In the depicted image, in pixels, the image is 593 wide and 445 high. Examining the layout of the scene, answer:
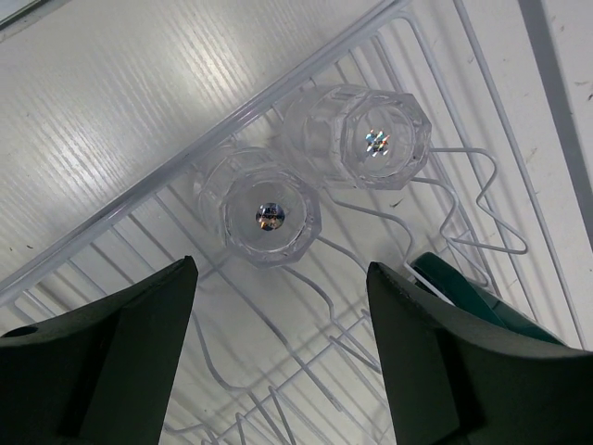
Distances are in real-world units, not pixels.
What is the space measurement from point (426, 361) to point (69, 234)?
22.3 centimetres

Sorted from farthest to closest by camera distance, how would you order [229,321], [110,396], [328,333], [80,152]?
[328,333] > [229,321] > [80,152] > [110,396]

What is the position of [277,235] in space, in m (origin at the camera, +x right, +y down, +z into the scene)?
(-0.008, 0.005, 0.164)

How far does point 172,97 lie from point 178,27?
40 millimetres

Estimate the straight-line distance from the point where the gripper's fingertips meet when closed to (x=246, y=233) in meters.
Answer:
0.023

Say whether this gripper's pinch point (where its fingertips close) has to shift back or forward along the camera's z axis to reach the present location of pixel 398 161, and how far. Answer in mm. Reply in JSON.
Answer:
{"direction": "forward", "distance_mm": 25}

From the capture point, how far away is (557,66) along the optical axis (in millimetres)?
297

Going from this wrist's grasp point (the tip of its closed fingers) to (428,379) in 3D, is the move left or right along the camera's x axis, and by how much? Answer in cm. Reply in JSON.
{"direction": "right", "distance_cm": 3.7}

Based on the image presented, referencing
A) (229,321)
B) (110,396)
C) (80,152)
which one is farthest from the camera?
(229,321)

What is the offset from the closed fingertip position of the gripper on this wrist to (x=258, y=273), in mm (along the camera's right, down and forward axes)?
(-22, 18, 121)

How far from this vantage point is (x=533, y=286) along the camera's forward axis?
36.3 cm

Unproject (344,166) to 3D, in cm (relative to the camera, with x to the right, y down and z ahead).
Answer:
(2.3, -2.7, 17.0)

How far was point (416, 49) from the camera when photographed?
0.257m

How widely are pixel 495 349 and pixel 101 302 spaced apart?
94 mm

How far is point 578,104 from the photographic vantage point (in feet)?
1.035

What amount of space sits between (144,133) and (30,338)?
6.95 inches

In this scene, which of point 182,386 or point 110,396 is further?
point 182,386

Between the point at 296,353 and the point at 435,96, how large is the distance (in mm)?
231

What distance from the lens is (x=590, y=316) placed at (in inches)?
15.97

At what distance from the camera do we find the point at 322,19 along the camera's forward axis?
0.233 metres

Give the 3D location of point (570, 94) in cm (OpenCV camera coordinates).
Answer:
(23.8, -11.3, 31.1)

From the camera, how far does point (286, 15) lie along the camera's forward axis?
8.89 inches

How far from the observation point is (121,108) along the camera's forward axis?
0.214 m

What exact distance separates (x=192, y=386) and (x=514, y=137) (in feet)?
1.096

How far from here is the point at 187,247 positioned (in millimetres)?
249

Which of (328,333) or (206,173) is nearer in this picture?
(206,173)

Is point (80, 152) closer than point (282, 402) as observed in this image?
Yes
